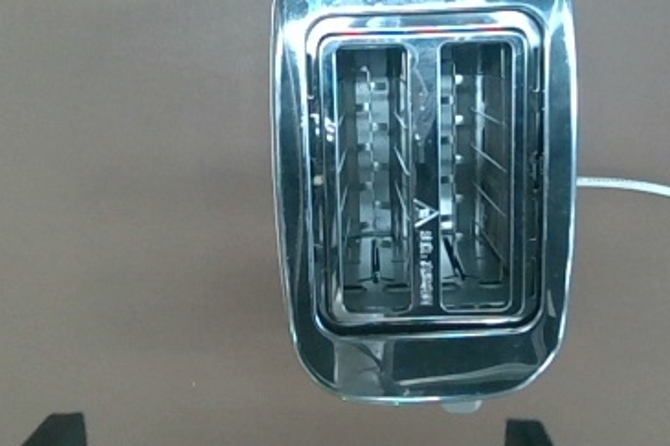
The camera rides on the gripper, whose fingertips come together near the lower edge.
The toaster at (421, 186): nearer than 0.4 m to the end effector's fingertips?
Yes
